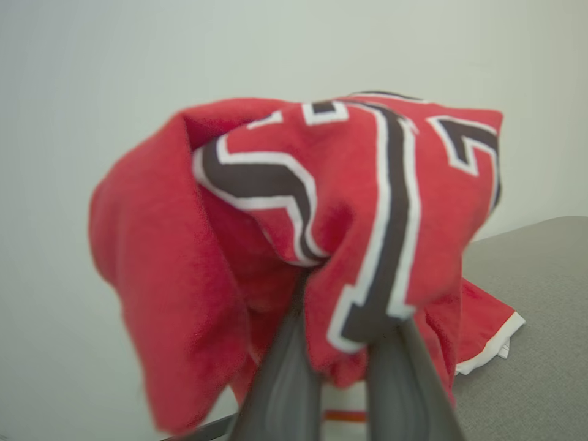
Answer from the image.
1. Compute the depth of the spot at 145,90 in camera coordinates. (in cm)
Close to 54.0 cm.
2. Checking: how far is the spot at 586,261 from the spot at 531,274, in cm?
About 11.1 cm apart.
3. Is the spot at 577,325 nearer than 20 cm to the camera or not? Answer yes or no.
no
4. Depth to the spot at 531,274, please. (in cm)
I'd say 42.9 cm.
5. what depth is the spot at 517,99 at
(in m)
The spot at 517,99 sits about 0.750 m away.
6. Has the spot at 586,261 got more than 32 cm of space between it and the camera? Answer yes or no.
yes
